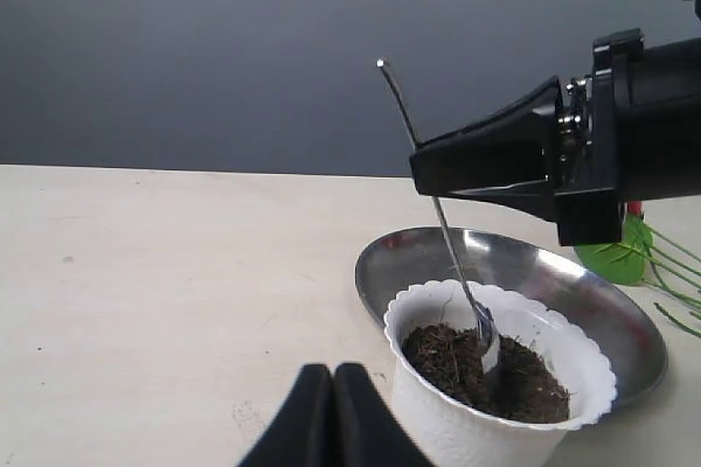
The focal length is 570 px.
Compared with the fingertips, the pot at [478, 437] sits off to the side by 7.8 cm right.
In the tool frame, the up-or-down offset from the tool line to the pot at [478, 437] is 12.2 cm down.
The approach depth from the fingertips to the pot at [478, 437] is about 14.7 cm.
